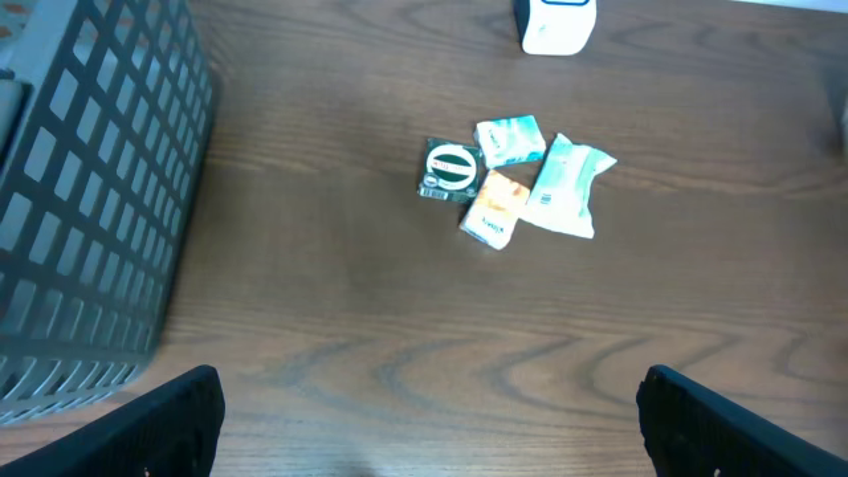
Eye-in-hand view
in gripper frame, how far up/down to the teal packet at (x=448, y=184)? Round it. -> Move 8 centimeters down.
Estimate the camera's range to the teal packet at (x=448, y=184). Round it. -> I'd say 47 centimeters.
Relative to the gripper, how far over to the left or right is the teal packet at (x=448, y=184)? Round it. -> Something like 2 centimeters to the right.
